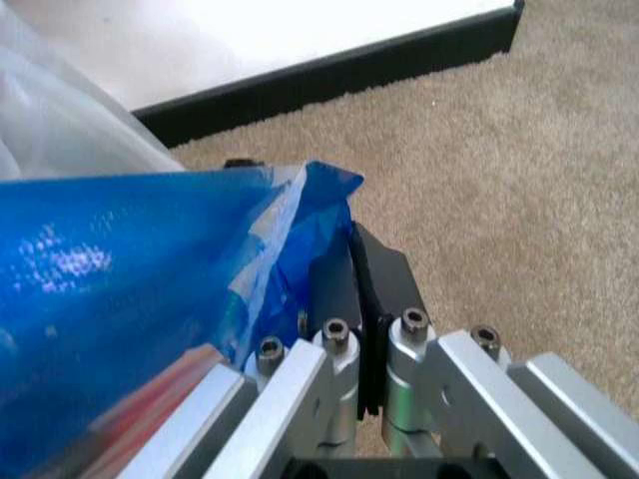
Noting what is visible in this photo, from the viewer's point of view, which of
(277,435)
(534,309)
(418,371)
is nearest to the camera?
(277,435)

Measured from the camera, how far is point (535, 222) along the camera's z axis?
1.133ft

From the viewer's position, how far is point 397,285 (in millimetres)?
104

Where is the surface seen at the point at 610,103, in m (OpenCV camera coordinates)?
(0.372, -0.132, 0.406)

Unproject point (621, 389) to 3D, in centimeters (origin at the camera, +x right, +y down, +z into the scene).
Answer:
(25.6, 9.3, 27.0)

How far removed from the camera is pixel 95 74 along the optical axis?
0.363m

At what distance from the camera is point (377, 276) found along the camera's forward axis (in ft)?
0.351

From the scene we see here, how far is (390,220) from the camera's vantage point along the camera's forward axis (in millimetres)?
366

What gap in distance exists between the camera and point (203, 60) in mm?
379

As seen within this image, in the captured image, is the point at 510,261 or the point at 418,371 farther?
the point at 510,261

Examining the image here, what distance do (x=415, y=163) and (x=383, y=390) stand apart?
0.333 meters

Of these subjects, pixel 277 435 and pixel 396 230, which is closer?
pixel 277 435

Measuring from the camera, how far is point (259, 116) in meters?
0.437

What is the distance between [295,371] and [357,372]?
0.88 inches

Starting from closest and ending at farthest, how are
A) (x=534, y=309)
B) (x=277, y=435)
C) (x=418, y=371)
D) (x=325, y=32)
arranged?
(x=277, y=435) < (x=418, y=371) < (x=534, y=309) < (x=325, y=32)

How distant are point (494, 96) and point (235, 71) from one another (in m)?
0.340

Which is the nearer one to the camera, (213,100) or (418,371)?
(418,371)

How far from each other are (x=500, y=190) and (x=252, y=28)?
1.039 ft

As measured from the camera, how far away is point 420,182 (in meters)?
0.383

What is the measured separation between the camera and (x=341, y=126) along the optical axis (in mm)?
429

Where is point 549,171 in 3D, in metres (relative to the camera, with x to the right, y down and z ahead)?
(0.270, -0.062, 0.372)

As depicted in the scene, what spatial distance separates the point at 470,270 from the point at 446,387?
0.285 meters

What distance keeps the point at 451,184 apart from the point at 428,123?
7.8cm
